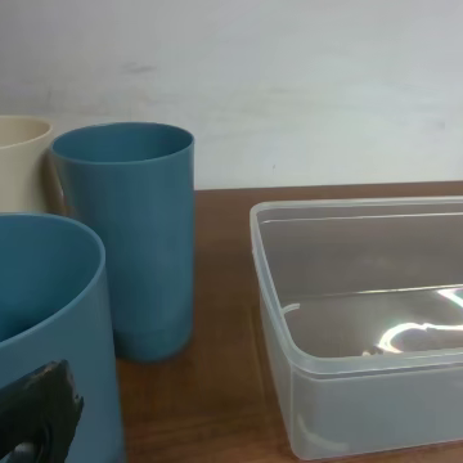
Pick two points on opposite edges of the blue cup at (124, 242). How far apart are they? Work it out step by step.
Physical span ≈ 17.6 cm
Endpoints: (121, 124), (127, 356)
Span in the image = √((127 - 121)² + (356 - 124)²) = 232 px
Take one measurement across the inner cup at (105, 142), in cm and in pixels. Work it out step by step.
Physical span ≈ 8.8 cm
Endpoints: (53, 142), (192, 142)
Span in the image = 192 - 53 = 139 px
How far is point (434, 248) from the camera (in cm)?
40.8
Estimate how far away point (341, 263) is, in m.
0.396
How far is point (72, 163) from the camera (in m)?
0.240
